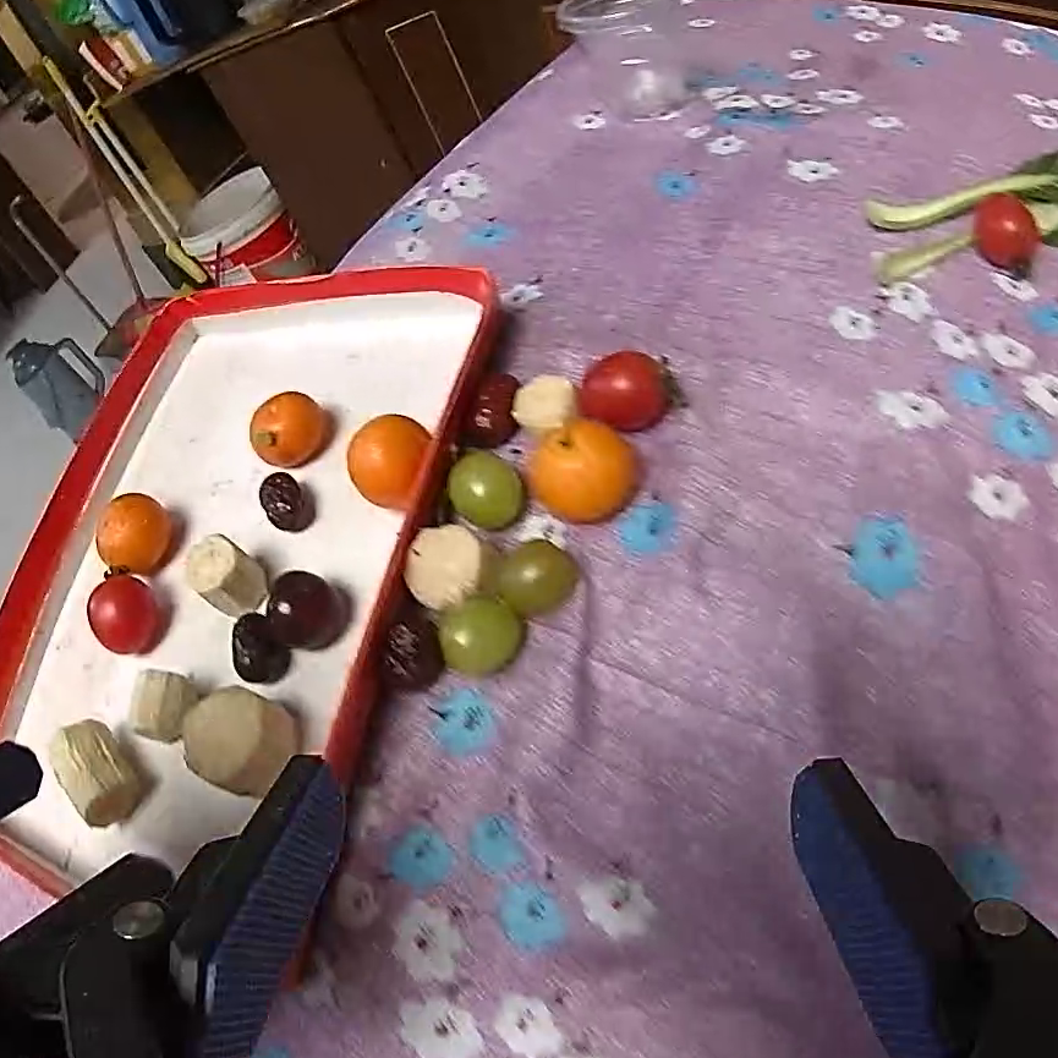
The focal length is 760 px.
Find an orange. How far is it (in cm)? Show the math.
Position in the image: (580, 470)
Opposite edges: (549, 510), (617, 433)
Apparent size = √((617 − 549)² + (510 − 433)²) = 103 px
Actual size ≈ 3.5 cm
Depth = focal length × actual size / apparent size = 760 × 3.5 / 103 = 25.8 cm
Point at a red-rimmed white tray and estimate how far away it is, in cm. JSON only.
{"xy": [369, 343], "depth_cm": 34.4}
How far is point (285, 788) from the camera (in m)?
0.104
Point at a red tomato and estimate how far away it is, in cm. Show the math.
Position in the image: (628, 387)
Opposite edges: (585, 374), (669, 405)
Apparent size = √((669 − 585)² + (405 − 374)²) = 90 px
Actual size ≈ 3.3 cm
Depth = focal length × actual size / apparent size = 760 × 3.3 / 90 = 27.9 cm
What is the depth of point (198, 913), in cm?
7.5
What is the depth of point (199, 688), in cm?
27.1
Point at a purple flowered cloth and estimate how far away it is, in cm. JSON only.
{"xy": [974, 536], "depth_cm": 22.2}
